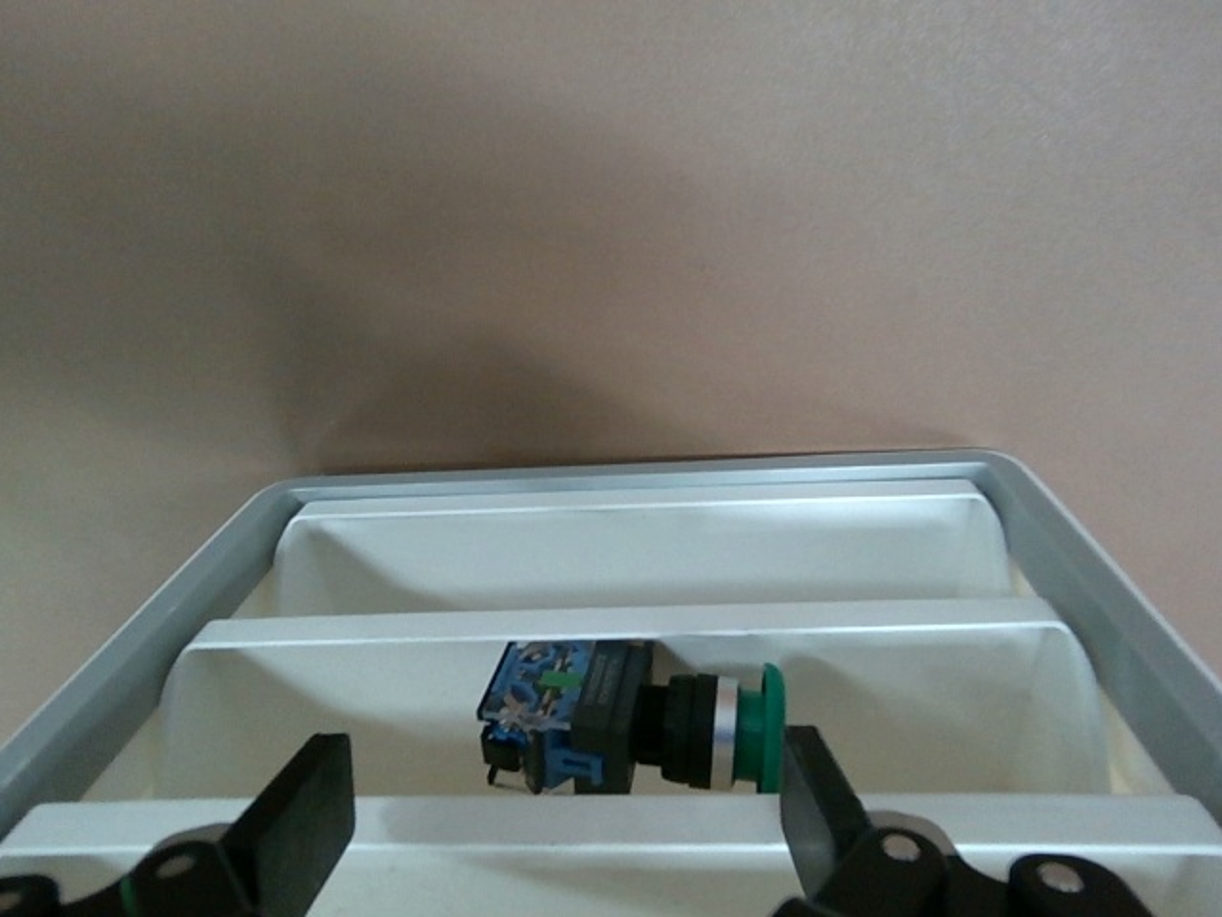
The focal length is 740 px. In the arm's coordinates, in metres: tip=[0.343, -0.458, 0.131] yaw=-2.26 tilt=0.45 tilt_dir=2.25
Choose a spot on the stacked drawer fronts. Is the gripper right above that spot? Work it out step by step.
Stacked drawer fronts: at (631, 556)
Going straight down, the gripper lands at: (570, 747)
Offset right in the image: about 0.006 m
Offset up in the image: about -0.028 m (as if seen from straight overhead; perspective puts the point's pixel above the landing spot)
Image right, in the arm's axes = (cos(yaw), sin(yaw)) = (cos(-2.26), sin(-2.26)) = (-0.636, -0.772)
Image up, in the arm's axes = (-sin(yaw), cos(yaw)) = (0.772, -0.636)
Move = offset right * image right + offset up * image up = 0.006 * (-0.636, -0.772) + (-0.028) * (0.772, -0.636) = (-0.025, 0.013) m
Goal = tip + move = (0.343, -0.458) + (-0.025, 0.013) = (0.318, -0.445) m
Length of the move = sqrt((-0.025)^2 + 0.013^2) = 0.028 m
Lined up (within 0.02 m)? 0.028 >= 0.02, so no
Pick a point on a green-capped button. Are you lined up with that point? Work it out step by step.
Green-capped button: at (631, 715)
Going straight down, the gripper lands at: (570, 747)
Offset right in the image: about 0.012 m
Offset up in the image: about -0.012 m (as if seen from straight overhead; perspective puts the point's pixel above the landing spot)
Image right, in the arm's axes = (cos(yaw), sin(yaw)) = (cos(-2.26), sin(-2.26)) = (-0.636, -0.772)
Image up, in the arm's axes = (-sin(yaw), cos(yaw)) = (0.772, -0.636)
Move = offset right * image right + offset up * image up = 0.012 * (-0.636, -0.772) + (-0.012) * (0.772, -0.636) = (-0.017, -0.002) m
Goal = tip + move = (0.343, -0.458) + (-0.017, -0.002) = (0.326, -0.460) m
Length of the move = sqrt((-0.017)^2 + (-0.002)^2) = 0.017 m
Lined up (within 0.02 m)? 0.017 < 0.02, so yes
